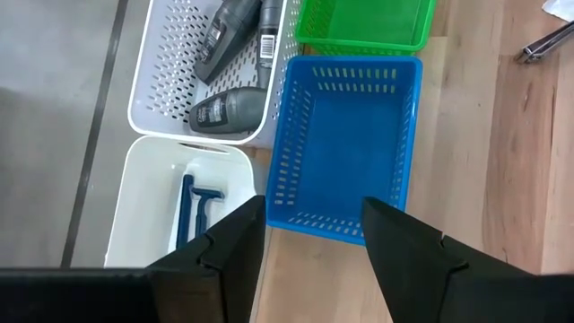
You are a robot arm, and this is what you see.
Question: What depth does the camera see the blue tray at [350, 152] at, in centimetres?
Answer: 28.8 centimeters.

Question: Could you estimate how far point [402, 137] is from the camera, in centimetres?
Answer: 25.0 centimeters.

Question: Kindly provide the distance between the blue tray at [350, 152] and the perforated white basket at [224, 81]. I need it in centimetres.
Answer: 17.1 centimeters.

Question: The perforated white basket at [224, 81] or point [50, 126]: which one is nearer the camera?
Answer: The perforated white basket at [224, 81].

Question: How much distance separates the camera from point [354, 172], in centimetres?
Answer: 28.4 centimeters.

Question: Is distance camera to point [279, 281] smaller than 20 centimeters? Reply YES or NO.
Answer: NO.

